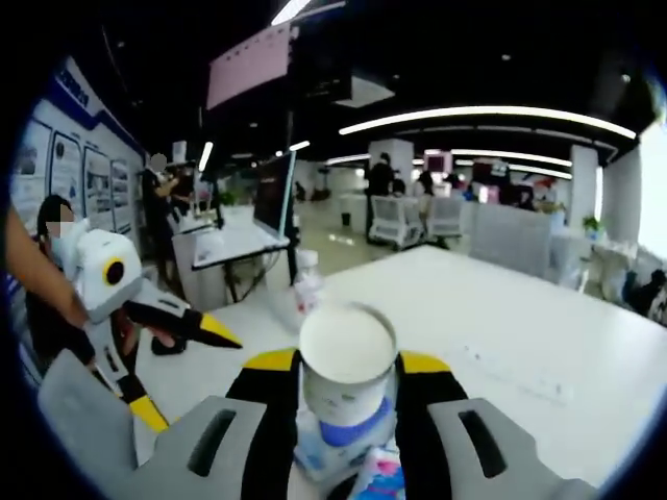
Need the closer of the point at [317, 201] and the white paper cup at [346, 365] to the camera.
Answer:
the white paper cup at [346, 365]
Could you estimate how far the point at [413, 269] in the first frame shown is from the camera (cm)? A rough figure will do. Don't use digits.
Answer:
seventy-seven centimetres
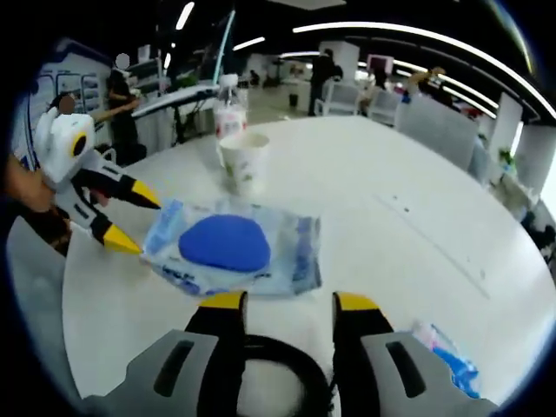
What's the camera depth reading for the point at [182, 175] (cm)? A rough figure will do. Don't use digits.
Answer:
thirty-two centimetres
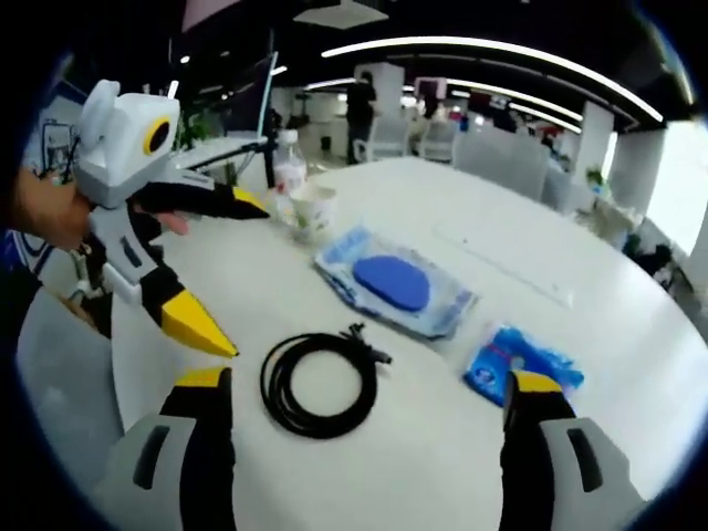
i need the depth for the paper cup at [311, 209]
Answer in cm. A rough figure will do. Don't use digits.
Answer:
thirty-three centimetres
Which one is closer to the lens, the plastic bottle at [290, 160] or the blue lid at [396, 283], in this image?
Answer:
the blue lid
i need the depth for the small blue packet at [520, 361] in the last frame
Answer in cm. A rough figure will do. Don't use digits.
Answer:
nineteen centimetres
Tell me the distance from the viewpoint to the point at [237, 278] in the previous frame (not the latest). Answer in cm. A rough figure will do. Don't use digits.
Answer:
seventeen centimetres
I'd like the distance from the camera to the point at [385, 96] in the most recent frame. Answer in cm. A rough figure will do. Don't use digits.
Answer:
three hundred ninety-six centimetres
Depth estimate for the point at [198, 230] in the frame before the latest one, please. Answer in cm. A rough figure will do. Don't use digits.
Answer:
twenty-one centimetres
